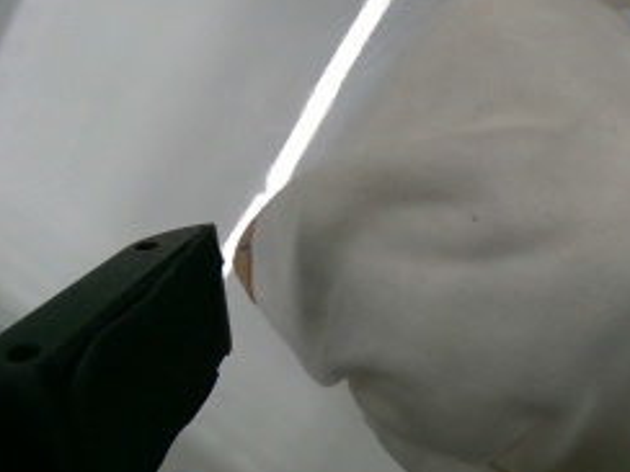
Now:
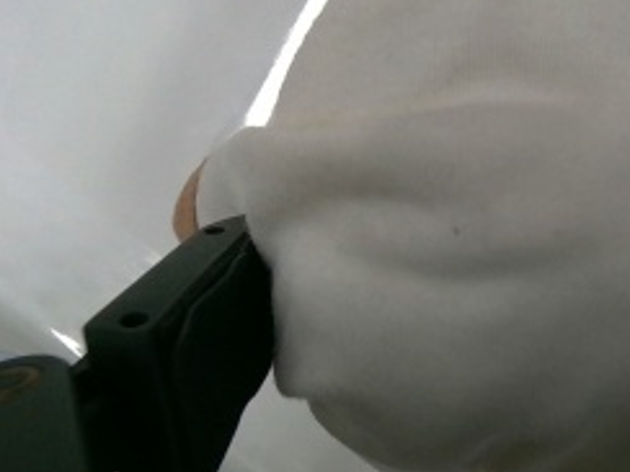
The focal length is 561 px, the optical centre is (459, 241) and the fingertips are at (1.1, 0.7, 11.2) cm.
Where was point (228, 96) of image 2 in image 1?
[256, 157]
